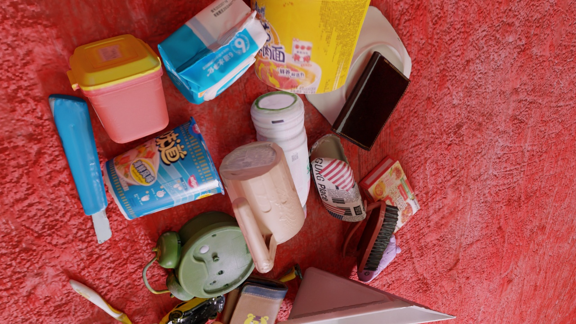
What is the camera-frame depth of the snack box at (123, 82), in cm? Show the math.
Opposite edges: (103, 39), (137, 139)
Physical size across the line of sight ≈ 10.4 cm
Size in the image = √((137 - 103)² + (139 - 39)²) = 106 px
Focal length ≈ 410 px
Depth = focal length × physical size / size in the image = 410 × 10.4 / 106 = 40.2 cm
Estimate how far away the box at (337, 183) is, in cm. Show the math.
Opposite edges: (321, 136), (352, 222)
Physical size across the line of sight ≈ 13.7 cm
Size in the image = √((352 - 321)² + (222 - 136)²) = 91 px
Depth = focal length × physical size / size in the image = 410 × 13.7 / 91 = 61.7 cm
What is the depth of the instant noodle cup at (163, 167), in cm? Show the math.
Opposite edges: (114, 199), (210, 154)
Physical size across the line of sight ≈ 12.0 cm
Size in the image = √((210 - 114)² + (199 - 154)²) = 106 px
Depth = focal length × physical size / size in the image = 410 × 12.0 / 106 = 46.4 cm
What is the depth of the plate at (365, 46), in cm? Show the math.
Opposite edges: (395, 30), (328, 123)
Physical size across the line of sight ≈ 16.5 cm
Size in the image = √((395 - 328)² + (123 - 30)²) = 115 px
Depth = focal length × physical size / size in the image = 410 × 16.5 / 115 = 58.8 cm
